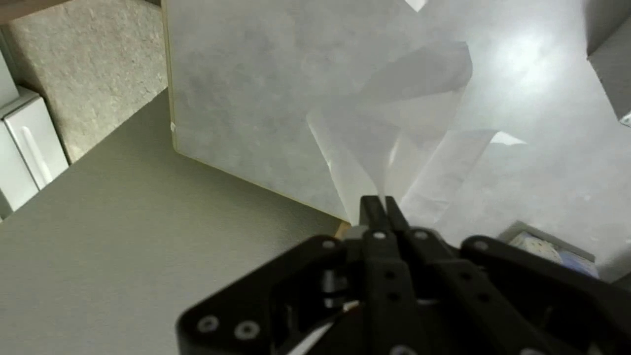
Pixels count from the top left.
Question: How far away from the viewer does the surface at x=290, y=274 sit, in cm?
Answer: About 10.3 centimetres.

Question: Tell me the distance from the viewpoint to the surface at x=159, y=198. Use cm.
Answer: About 86.7 centimetres.

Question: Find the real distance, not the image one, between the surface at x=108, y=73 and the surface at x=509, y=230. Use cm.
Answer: About 214.9 centimetres.

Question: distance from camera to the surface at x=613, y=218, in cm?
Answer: About 54.0 centimetres.

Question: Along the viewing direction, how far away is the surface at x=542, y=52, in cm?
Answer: About 43.2 centimetres.

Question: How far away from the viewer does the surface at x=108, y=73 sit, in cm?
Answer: About 201.8 centimetres.

